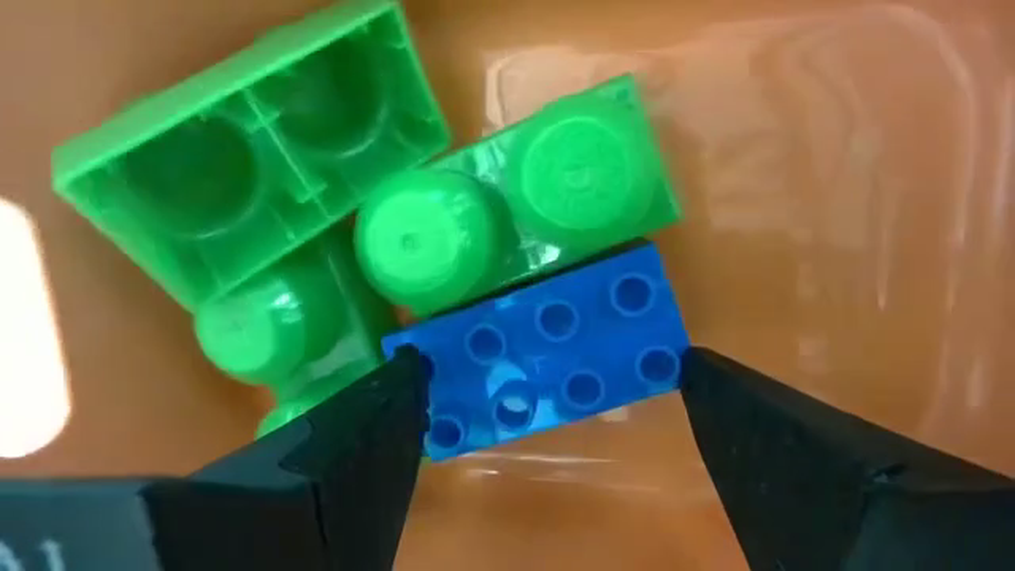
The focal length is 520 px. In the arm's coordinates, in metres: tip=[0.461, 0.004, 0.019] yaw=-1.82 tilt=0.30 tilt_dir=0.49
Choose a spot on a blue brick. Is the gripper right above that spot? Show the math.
Blue brick: pixel (546, 357)
Spot straight below the gripper: (559, 380)
Error right in the picture: about -0.002 m
Error up in the picture: about 0.008 m
Picture right, in the arm's axes = (cos(yaw), sin(yaw)) = (cos(-1.82), sin(-1.82)) = (-0.247, -0.969)
Picture up, in the arm's axes = (-sin(yaw), cos(yaw)) = (0.969, -0.247)
Move = error right * picture right + error up * picture up = -0.002 * (-0.247, -0.969) + 0.008 * (0.969, -0.247) = (0.008, 0.000) m
Goal = tip + move = (0.461, 0.004) + (0.008, 0.000) = (0.469, 0.004) m
Length of the move = sqrt(0.008^2 + 0.000^2) = 0.008 m
Lined up (within 0.02 m)? 0.008 < 0.02, so yes
